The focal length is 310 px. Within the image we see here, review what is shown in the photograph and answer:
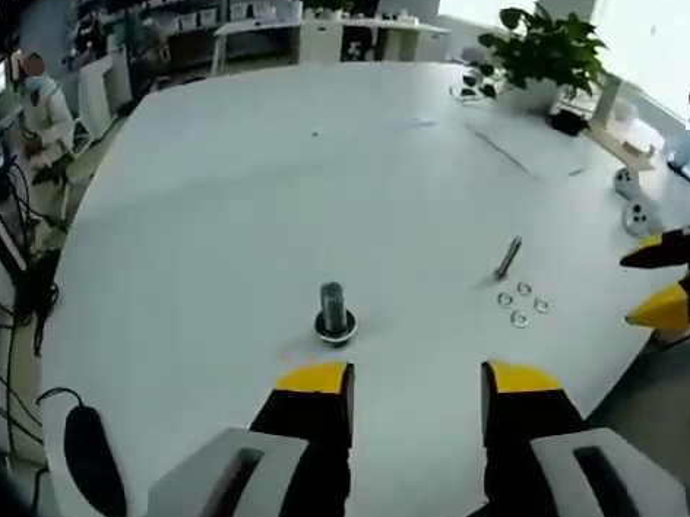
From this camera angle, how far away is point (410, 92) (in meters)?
0.755

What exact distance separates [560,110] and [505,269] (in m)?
0.728

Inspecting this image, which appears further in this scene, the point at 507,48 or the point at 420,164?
the point at 507,48

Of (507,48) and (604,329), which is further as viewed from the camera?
(507,48)

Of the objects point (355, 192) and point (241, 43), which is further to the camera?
point (241, 43)

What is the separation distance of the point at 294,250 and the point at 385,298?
4.64 inches

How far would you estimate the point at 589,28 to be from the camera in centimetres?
47.5

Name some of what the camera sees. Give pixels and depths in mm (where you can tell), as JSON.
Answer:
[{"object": "white table", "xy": [247, 194], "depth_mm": 422}, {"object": "thick short stud", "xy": [334, 313], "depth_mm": 244}, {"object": "potted plant", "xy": [547, 48], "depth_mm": 553}, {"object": "bolt", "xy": [509, 257], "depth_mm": 298}, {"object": "black mouse", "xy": [91, 457]}]

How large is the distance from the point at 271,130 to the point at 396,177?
0.926ft

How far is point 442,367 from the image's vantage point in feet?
0.844

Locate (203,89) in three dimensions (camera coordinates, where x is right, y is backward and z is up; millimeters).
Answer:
(-464, -781, 489)

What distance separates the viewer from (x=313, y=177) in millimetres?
451

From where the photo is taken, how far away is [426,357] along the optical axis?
0.265 meters

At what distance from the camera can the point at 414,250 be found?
0.354 meters

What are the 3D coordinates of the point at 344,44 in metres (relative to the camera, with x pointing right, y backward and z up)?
(-0.147, -3.297, 2.707)

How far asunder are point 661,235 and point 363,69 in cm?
101.2

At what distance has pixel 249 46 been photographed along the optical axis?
151.87 inches

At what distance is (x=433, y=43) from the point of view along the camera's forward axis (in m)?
2.628
